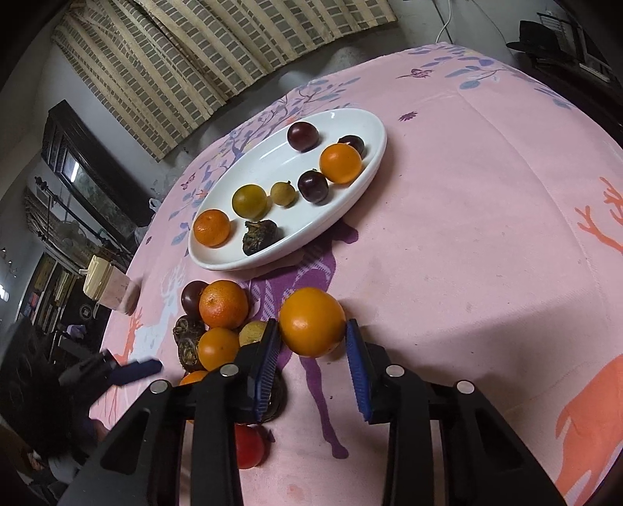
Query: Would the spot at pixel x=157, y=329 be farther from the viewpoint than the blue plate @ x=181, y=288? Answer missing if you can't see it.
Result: missing
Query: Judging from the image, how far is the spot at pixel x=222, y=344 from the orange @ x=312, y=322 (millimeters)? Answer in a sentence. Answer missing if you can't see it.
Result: The real-world distance between the spot at pixel x=222, y=344 and the orange @ x=312, y=322 is approximately 78 mm.
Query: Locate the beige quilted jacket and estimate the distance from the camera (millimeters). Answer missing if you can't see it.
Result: missing
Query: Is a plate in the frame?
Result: yes
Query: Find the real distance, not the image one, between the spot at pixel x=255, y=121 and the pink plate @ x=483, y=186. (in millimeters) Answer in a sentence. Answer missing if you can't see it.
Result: missing
